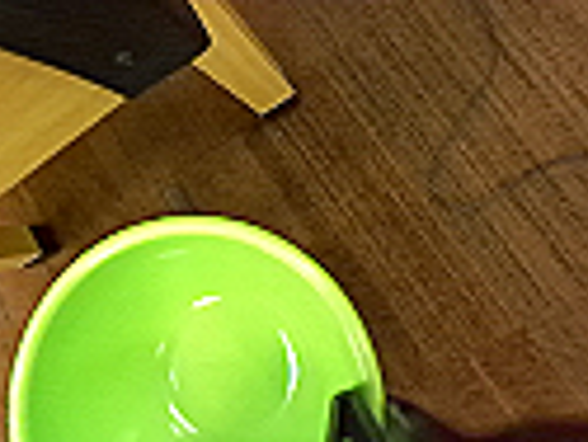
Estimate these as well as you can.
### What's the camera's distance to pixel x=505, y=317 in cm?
Maybe 75.2 cm.

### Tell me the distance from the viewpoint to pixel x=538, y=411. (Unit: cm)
It's 71.3 cm away.

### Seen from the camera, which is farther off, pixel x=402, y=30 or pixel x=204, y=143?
It would be pixel x=204, y=143.

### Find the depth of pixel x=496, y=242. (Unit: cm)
75.1 cm.

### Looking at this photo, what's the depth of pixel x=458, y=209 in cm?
Roughly 76.5 cm.

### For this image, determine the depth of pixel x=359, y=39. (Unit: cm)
Roughly 80.0 cm from the viewpoint.

